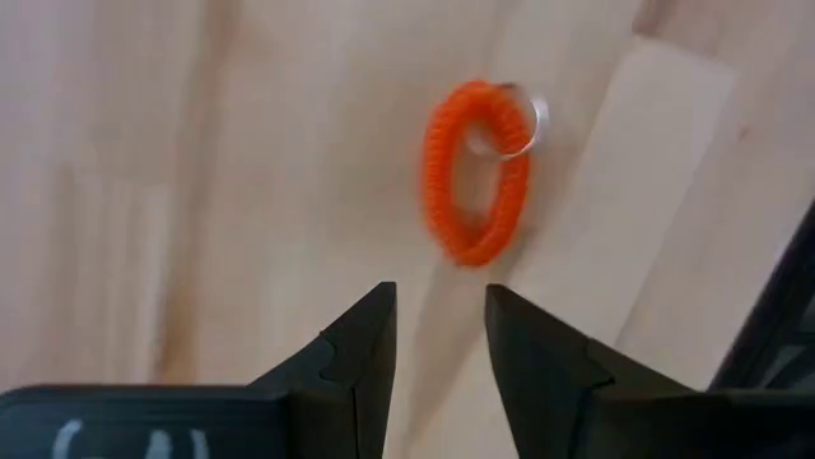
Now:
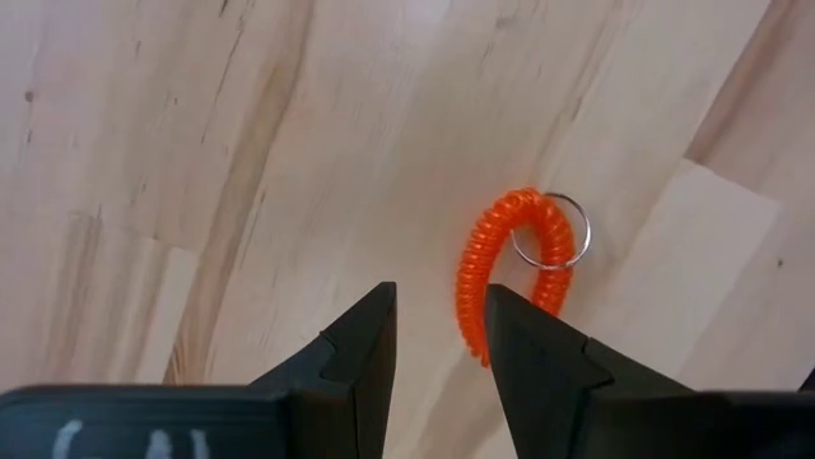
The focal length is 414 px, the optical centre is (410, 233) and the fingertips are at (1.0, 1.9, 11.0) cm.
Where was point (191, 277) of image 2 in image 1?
[167, 214]
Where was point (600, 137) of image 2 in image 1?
[545, 21]
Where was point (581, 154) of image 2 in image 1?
[528, 42]
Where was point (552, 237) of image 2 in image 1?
[507, 132]
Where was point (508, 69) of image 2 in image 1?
out of view
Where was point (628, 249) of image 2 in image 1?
[586, 137]
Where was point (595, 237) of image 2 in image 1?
[552, 126]
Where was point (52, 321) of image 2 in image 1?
[50, 280]
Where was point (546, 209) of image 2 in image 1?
[498, 100]
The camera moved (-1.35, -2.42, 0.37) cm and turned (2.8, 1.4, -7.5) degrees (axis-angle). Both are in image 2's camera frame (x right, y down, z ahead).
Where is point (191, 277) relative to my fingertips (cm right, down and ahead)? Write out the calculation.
Same point in image 1: (167, 214)
Lens distortion: small
Without the rotation = (167, 214) rotated by (-2.8, -1.4, 7.5) degrees = (157, 201)
Disparity in y = 201 - 277 = -76 px
Pixels from centre = 201 - 233 = -32 px
Depth = (focal length · move down - pixels from centre · move ahead) / disparity = (414 · (-2.42) - (-32) · 0.37) / (-76) = (-1001.88 - (-11.84)) / (-76) = -990.04 / (-76) = 13.0 cm
Right of the camera = (x - centre x) · depth / focal length = (191 - 410) · 13.0 / 414 = -6.9 cm
Down from the camera = (y - centre y) · depth / focal length = (277 - 233) · 13.0 / 414 = 1.4 cm
Offset = (right, down, depth) - fingertips = (-6.9, 1.4, 13.0) - (1.0, 1.9, 11.0) = (-7.9, -0.5, 2.0) cm
Between the fingers? no
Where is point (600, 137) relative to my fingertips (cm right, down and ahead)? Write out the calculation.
Same point in image 1: (545, 21)
Lens distortion: small
Without the rotation = (545, 21) rotated by (-2.8, -1.4, 7.5) degrees = (555, 65)
Disparity in y = 65 - 137 = -72 px
Pixels from centre = 65 - 233 = -168 px
Depth = (focal length · move down - pixels from centre · move ahead) / disparity = (414 · (-2.42) - (-168) · 0.37) / (-72) = (-1001.88 - (-62.16)) / (-72) = -939.72 / (-72) = 13.1 cm
Right of the camera = (x - centre x) · depth / focal length = (600 - 410) · 13.1 / 414 = 6.0 cm
Down from the camera = (y - centre y) · depth / focal length = (137 - 233) · 13.1 / 414 = -3.0 cm
Offset = (right, down, depth) - fingertips = (6.0, -3.0, 13.1) - (1.0, 1.9, 11.0) = (5.0, -4.9, 2.1) cm
Between the fingers? no
